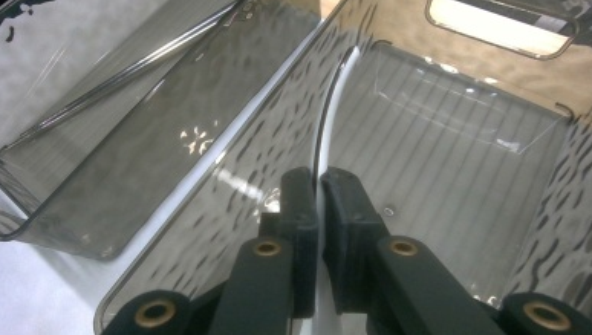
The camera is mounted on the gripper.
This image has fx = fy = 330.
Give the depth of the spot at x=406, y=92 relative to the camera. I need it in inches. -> Around 9.8 inches.
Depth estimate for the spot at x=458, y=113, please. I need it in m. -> Around 0.237 metres.
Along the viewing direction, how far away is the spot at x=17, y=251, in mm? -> Around 224 millimetres.
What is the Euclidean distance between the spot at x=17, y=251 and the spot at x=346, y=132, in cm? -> Around 24.5 centimetres.
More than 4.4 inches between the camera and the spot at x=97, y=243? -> Yes.
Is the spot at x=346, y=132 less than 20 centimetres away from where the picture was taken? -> No.
